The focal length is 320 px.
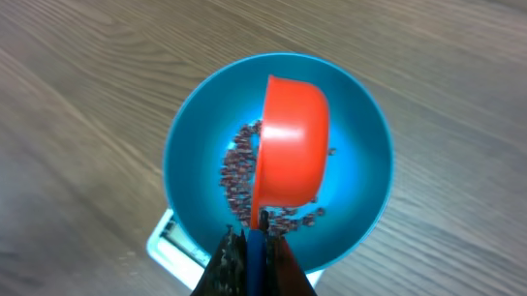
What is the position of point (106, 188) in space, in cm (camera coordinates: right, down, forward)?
(-17.6, 4.5, 35.2)

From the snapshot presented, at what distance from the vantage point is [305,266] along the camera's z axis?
21.5 centimetres

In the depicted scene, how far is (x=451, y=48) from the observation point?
1.116 feet

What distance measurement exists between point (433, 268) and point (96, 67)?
444mm

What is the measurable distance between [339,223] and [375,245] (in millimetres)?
63

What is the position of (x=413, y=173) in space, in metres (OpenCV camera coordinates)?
(0.148, 0.025, 0.307)

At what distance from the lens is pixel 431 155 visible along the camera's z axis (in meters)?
0.310

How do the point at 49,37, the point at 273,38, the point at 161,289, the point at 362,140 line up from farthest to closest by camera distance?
the point at 49,37 > the point at 273,38 > the point at 161,289 > the point at 362,140

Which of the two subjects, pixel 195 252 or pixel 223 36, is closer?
pixel 195 252

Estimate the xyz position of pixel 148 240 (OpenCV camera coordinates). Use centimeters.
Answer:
(-11.3, 9.1, 31.2)

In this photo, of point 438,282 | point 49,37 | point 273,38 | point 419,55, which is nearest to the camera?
point 438,282

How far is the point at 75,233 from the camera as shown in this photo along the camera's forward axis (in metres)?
0.342

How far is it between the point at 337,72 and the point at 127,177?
0.833ft

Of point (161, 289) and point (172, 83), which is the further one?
point (172, 83)

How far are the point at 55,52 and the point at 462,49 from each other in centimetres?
51.1

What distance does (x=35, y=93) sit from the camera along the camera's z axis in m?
0.408

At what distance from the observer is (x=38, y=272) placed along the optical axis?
335 millimetres

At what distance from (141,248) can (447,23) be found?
0.415 meters

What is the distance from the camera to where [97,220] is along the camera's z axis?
1.124ft

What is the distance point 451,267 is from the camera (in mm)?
279

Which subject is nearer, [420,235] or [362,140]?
[362,140]

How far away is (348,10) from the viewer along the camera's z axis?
37.4 centimetres

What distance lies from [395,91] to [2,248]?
465 mm
